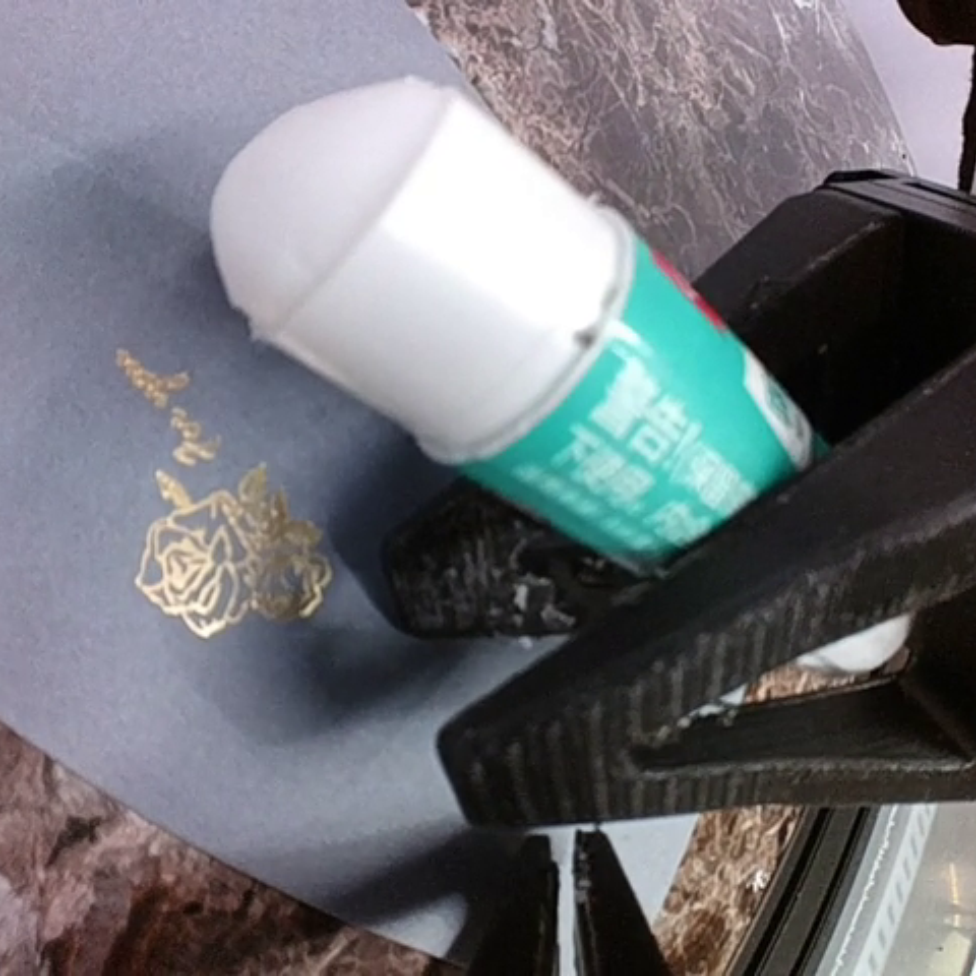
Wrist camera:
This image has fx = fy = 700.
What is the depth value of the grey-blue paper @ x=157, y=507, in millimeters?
64 millimeters

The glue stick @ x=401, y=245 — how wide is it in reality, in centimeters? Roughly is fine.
2 centimeters

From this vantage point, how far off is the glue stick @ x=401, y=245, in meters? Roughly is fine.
0.04 meters

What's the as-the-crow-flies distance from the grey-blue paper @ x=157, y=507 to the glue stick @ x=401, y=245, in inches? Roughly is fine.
2 inches

